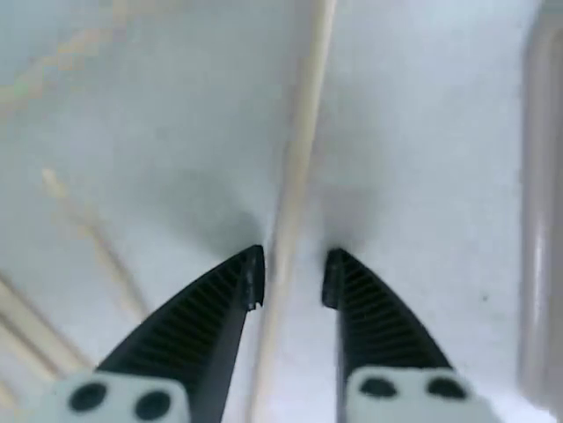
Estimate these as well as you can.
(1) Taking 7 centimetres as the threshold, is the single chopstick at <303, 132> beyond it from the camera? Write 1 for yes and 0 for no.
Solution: 1
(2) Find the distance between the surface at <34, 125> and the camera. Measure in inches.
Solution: Its depth is about 4.5 inches.
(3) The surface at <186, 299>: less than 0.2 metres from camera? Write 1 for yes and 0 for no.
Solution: 1
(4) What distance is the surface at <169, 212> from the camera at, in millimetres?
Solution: 125 millimetres from the camera.
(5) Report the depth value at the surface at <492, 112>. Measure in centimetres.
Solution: Depth: 11.1 centimetres.
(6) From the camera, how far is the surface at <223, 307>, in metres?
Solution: The camera is 0.103 metres from the surface at <223, 307>.
